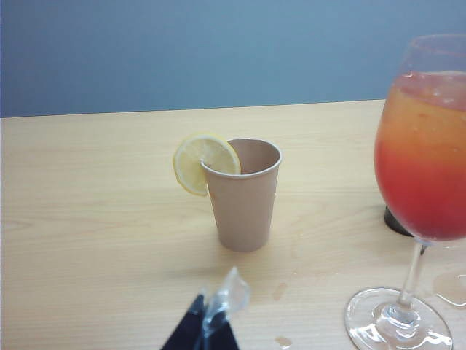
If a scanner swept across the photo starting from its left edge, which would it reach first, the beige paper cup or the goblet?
the beige paper cup

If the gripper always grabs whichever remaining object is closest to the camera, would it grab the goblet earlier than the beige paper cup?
yes

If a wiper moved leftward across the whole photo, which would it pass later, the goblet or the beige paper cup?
the beige paper cup

